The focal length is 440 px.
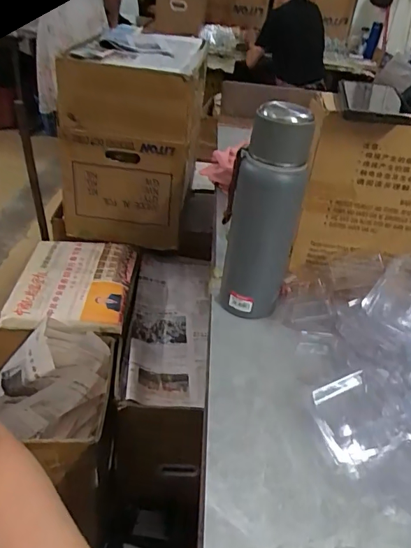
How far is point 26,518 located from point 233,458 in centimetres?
19.2

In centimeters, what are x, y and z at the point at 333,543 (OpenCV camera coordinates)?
(11.1, 23.4, 37.8)

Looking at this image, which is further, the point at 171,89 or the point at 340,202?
the point at 171,89

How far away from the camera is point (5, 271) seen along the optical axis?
2128 millimetres

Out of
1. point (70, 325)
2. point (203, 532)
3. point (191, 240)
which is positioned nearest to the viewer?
point (203, 532)

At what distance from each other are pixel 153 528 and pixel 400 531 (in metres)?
0.80

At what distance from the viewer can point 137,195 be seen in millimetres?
1220

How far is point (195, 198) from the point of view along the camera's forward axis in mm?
1706

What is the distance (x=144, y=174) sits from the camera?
46.45 inches

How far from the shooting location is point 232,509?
0.39 meters

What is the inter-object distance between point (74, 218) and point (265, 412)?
0.96 m

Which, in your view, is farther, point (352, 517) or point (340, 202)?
point (340, 202)

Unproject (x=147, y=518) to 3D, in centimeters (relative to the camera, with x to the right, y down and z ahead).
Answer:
(-14.0, 59.1, 105.6)

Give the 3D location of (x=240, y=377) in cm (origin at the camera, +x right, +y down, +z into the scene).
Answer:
(4.1, 12.4, 52.3)

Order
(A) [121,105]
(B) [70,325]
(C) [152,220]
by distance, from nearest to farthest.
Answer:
(B) [70,325] → (A) [121,105] → (C) [152,220]

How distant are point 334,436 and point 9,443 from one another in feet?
1.04

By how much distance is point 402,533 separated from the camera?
390 mm

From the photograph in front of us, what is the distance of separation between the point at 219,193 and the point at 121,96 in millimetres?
368

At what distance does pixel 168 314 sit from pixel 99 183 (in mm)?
408

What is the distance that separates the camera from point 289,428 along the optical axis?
18.55 inches

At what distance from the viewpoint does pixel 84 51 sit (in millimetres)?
1099

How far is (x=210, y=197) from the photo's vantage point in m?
1.68

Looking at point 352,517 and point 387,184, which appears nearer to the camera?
point 352,517
